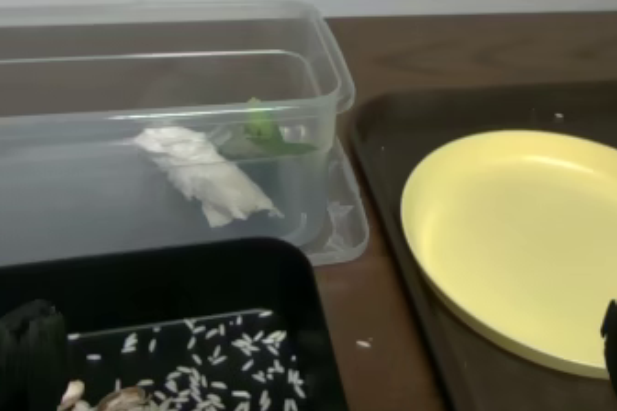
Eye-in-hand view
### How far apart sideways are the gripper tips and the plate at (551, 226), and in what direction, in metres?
My estimate is 0.131 m right.

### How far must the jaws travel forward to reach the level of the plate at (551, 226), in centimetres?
The plate at (551, 226) is 22.2 cm ahead.

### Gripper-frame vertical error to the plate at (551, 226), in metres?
The gripper should go 0.144 m down.

